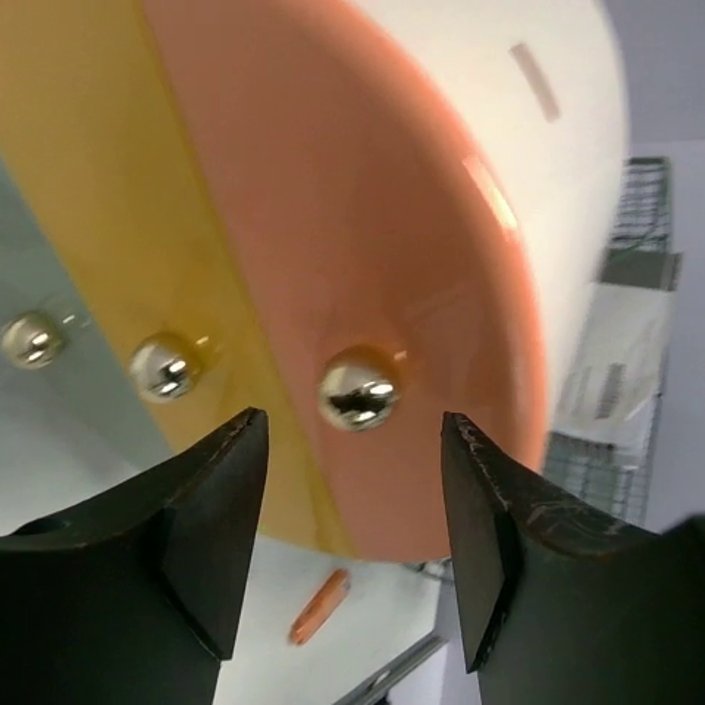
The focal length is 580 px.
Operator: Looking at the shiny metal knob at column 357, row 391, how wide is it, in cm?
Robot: 2.0 centimetres
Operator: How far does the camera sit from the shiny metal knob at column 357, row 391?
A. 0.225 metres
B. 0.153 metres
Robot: B
